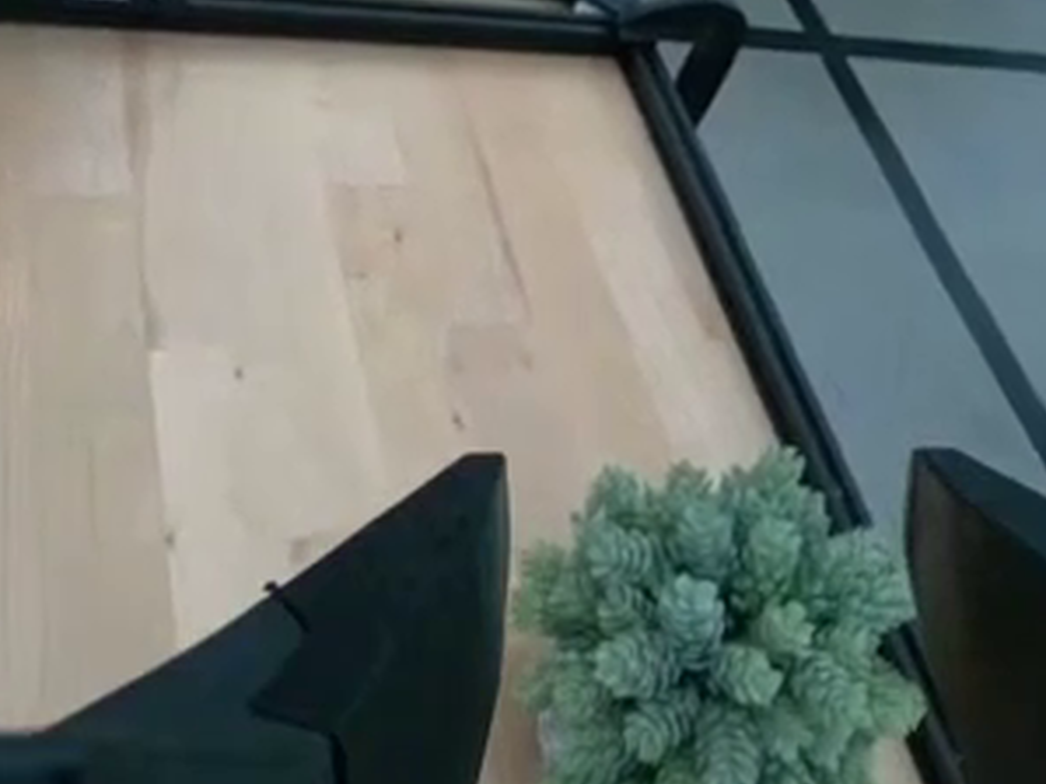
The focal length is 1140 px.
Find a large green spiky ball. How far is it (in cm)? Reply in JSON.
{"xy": [718, 698], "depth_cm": 36.6}
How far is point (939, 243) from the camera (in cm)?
210.5
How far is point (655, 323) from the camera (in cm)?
61.3
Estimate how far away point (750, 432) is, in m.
0.589
